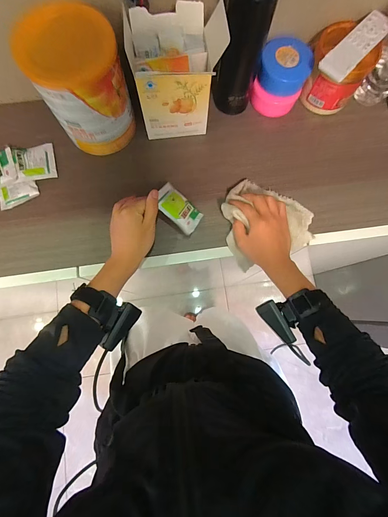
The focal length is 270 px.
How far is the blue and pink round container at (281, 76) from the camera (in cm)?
47.7
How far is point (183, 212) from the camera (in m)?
0.43
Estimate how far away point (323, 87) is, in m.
0.43
